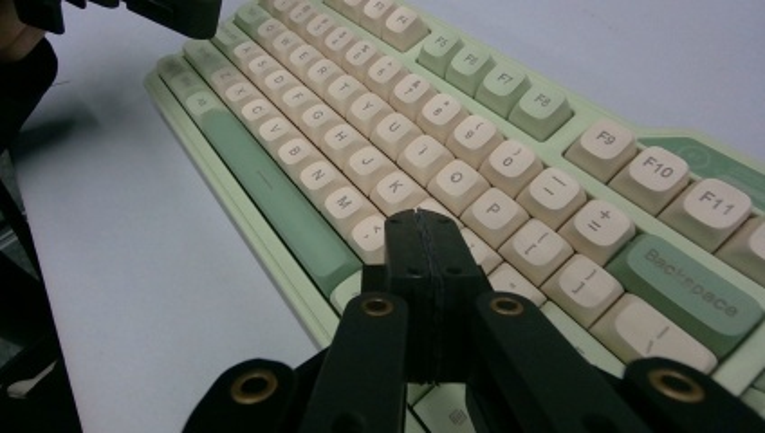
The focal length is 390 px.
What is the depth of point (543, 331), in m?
0.063
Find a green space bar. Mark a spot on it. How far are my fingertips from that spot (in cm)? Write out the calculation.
Where the fingertips would meet: pixel (412, 246), depth: about 11.2 cm
Green space bar: pixel (322, 253), depth: about 14.7 cm
Ahead = object depth - fingertip depth = 14.7 - 11.2 = 3.5 cm
Right of the fingertips: about -3.1 cm
Down from the fingertips: about 0.5 cm
Distance = sqrt(ahead^2 + right^2 + down^2) = sqrt(3.5^2 + (-3.1)^2 + 0.5^2) = 4.7 cm
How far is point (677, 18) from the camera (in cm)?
21.0
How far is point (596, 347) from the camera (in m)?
0.115
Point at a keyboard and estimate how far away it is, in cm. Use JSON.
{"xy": [349, 114], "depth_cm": 18.2}
